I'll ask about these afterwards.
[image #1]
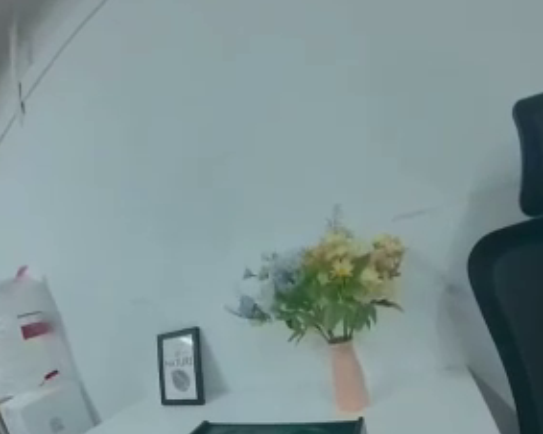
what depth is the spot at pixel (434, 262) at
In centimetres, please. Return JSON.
{"answer_cm": 50.8}
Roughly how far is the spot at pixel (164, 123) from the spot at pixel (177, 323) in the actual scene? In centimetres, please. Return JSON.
{"answer_cm": 54.7}
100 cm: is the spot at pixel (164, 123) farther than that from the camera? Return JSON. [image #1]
{"answer": false}
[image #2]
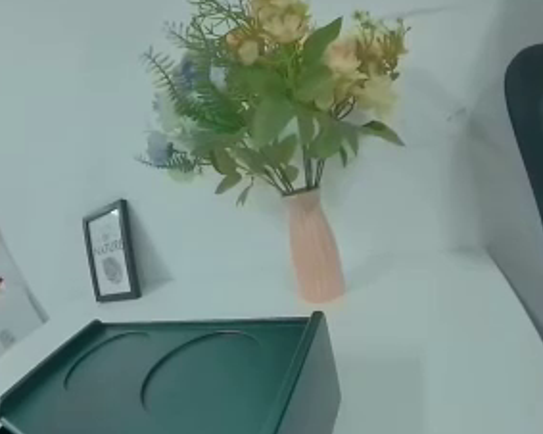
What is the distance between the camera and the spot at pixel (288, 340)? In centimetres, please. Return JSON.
{"answer_cm": 14.9}
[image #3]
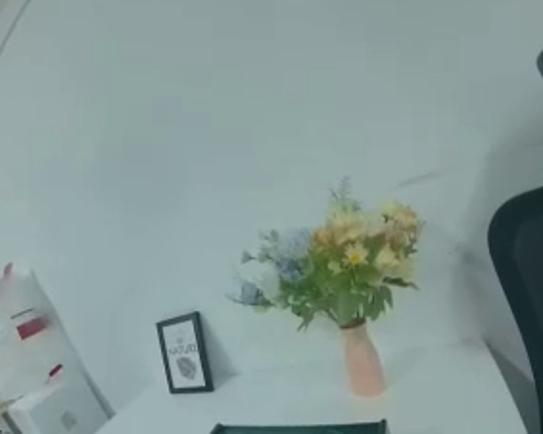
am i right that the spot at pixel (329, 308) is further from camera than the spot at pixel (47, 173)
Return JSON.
{"answer": false}
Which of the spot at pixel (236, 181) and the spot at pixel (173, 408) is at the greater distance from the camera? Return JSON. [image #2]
{"answer": "spot at pixel (236, 181)"}
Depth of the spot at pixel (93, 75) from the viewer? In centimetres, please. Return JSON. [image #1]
{"answer_cm": 93.2}
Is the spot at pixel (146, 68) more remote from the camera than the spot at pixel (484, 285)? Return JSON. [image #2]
{"answer": true}
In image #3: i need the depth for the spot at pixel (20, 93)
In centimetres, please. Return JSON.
{"answer_cm": 85.4}
